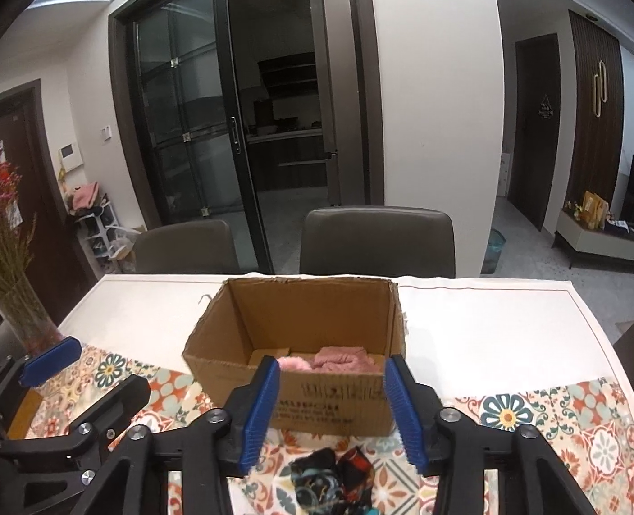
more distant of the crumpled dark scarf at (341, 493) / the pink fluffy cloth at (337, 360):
the pink fluffy cloth
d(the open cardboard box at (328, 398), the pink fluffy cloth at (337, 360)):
132 mm
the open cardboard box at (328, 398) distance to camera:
249 mm
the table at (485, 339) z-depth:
408 mm
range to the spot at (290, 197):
3359 mm
